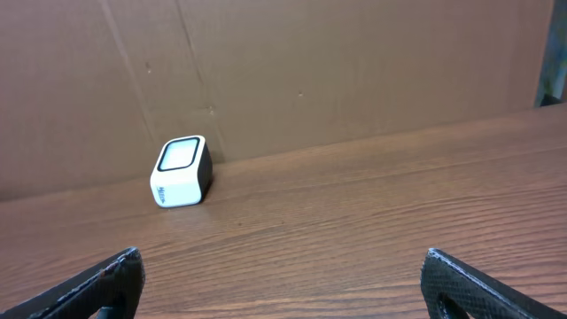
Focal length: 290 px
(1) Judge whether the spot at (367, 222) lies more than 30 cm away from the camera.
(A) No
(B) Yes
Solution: (B)
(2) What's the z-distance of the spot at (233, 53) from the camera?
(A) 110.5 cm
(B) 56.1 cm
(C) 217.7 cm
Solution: (B)
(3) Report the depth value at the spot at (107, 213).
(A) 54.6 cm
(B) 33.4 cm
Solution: (A)
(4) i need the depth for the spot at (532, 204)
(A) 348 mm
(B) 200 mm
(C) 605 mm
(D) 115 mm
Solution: (A)
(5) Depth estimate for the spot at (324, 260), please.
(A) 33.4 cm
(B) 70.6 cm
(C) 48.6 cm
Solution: (A)
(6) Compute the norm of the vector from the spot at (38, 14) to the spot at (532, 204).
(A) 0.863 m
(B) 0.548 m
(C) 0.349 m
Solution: (A)
